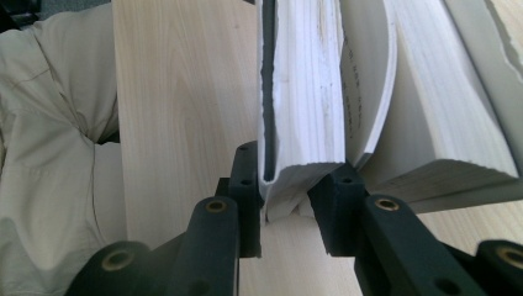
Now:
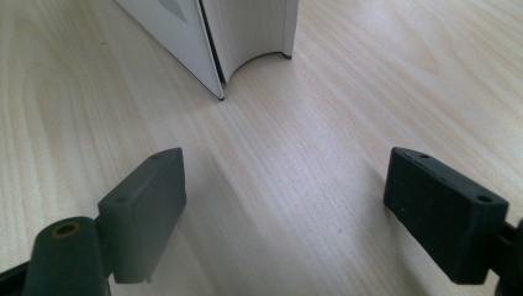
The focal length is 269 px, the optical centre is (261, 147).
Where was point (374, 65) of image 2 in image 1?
hidden
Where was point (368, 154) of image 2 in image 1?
hidden
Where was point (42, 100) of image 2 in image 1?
[186, 128]
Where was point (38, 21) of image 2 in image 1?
[188, 82]
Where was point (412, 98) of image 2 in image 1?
hidden
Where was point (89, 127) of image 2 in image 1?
[205, 147]
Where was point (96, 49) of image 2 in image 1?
[212, 107]
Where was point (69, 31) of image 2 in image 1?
[201, 92]
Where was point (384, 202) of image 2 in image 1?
[313, 215]
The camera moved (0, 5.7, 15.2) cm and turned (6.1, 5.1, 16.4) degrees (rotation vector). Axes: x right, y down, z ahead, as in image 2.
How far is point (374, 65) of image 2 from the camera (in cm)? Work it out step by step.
Same point in image 1: hidden, so can't triangulate
Estimated depth ≈ 13.1 cm
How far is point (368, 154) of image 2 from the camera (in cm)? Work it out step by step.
Same point in image 1: hidden, so can't triangulate
Estimated depth ≈ 11.2 cm
